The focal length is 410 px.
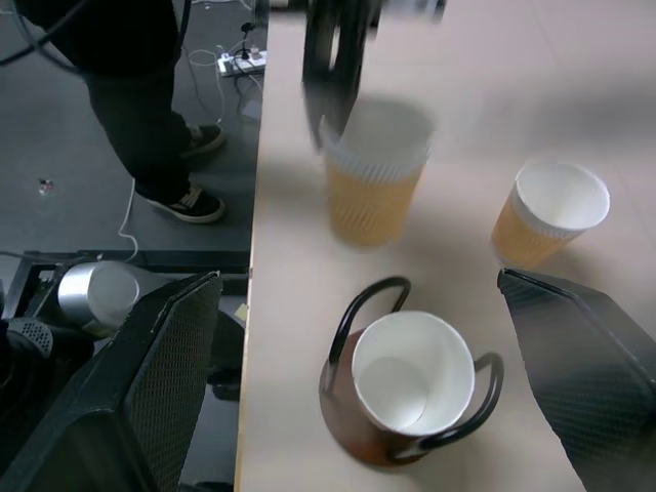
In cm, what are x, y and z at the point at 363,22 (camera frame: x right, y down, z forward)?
(2.1, -11.6, 20.7)

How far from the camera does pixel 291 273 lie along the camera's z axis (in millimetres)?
373

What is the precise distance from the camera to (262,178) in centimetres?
42.7

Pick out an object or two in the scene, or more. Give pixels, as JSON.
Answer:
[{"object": "power strip", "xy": [241, 64]}]

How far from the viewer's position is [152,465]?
6.3 centimetres

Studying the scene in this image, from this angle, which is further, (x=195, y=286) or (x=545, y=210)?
(x=545, y=210)

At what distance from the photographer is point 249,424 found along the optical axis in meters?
0.310

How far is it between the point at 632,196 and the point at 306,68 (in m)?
0.396

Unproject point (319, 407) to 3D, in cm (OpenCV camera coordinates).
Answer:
(-0.3, 12.6, 31.6)

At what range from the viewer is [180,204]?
121.6cm

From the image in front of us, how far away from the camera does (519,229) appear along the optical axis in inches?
13.58

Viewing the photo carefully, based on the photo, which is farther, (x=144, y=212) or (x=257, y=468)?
(x=144, y=212)

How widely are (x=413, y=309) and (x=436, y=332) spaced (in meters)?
0.097

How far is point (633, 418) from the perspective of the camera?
2.40 inches

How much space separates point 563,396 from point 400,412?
0.254m

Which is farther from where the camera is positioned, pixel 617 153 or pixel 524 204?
pixel 617 153

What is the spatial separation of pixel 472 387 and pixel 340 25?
21.1cm

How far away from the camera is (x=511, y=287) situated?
97 millimetres
